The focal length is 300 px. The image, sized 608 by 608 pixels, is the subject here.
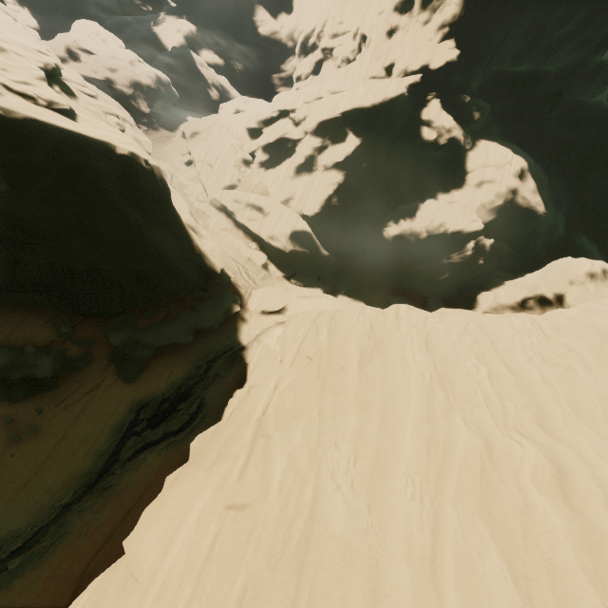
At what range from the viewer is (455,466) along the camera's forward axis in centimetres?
873

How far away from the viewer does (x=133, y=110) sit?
43406mm

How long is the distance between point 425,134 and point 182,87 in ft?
185

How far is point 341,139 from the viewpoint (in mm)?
29953

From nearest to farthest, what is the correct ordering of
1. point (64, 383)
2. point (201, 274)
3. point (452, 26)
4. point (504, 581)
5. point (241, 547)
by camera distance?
point (504, 581) < point (241, 547) < point (64, 383) < point (201, 274) < point (452, 26)

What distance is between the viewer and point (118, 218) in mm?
15930

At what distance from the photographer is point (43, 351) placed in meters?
15.8

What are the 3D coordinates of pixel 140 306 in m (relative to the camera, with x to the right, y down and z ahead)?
(-10.46, 0.15, 19.41)

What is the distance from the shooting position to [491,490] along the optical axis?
8188 mm

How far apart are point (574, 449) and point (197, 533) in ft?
35.2

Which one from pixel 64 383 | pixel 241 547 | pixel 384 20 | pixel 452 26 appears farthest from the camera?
pixel 384 20

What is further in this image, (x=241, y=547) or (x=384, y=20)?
(x=384, y=20)

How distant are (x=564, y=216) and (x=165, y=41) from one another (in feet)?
316

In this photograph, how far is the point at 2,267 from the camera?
13102 millimetres

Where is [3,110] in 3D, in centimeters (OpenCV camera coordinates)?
(-1167, -750, 1180)

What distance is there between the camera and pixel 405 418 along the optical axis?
32.9 feet

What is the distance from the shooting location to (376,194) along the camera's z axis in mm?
31281

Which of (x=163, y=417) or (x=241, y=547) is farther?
(x=163, y=417)

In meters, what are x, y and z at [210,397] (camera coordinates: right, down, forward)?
(-5.84, 5.84, 18.98)

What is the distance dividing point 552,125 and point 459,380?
4169cm

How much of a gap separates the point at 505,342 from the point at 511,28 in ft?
123

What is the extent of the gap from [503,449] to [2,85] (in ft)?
77.2
